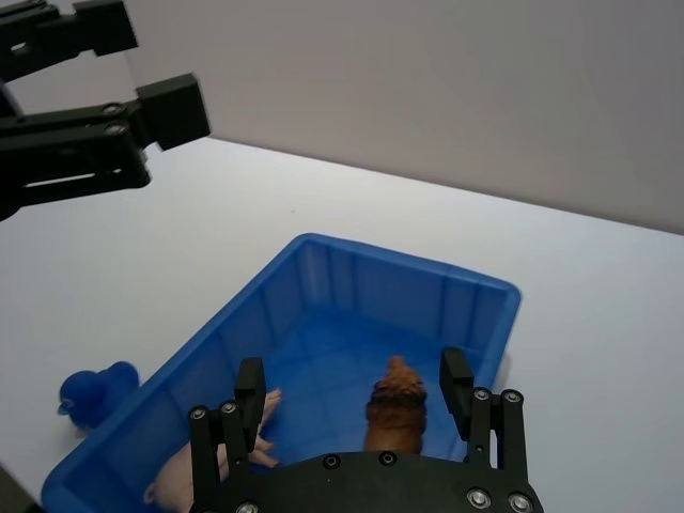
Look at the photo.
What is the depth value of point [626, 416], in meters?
0.277 meters
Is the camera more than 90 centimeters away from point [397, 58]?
nope
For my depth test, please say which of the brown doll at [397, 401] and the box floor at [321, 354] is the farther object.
the box floor
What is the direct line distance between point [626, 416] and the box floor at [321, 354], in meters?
0.215 meters
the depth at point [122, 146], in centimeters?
11.8 centimeters
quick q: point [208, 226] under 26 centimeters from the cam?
nope
